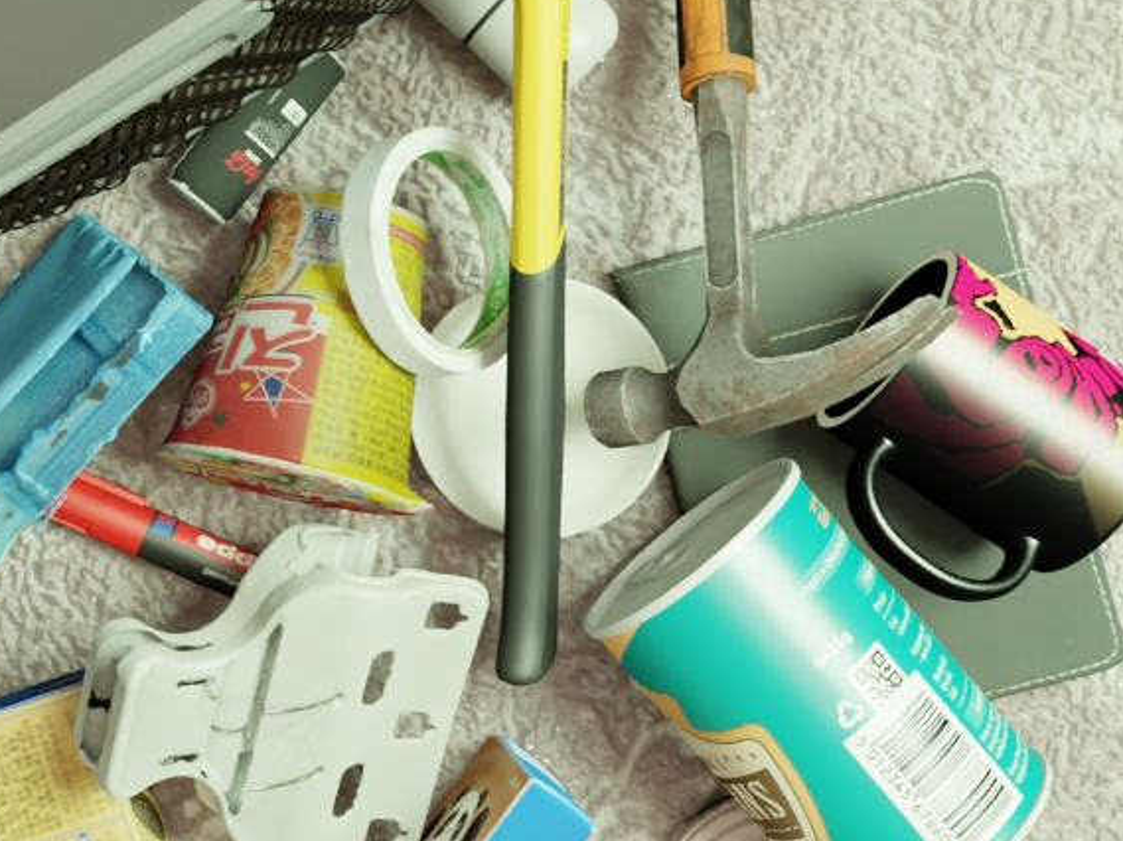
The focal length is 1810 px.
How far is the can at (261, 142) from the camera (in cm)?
72.9
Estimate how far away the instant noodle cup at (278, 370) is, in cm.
70.1
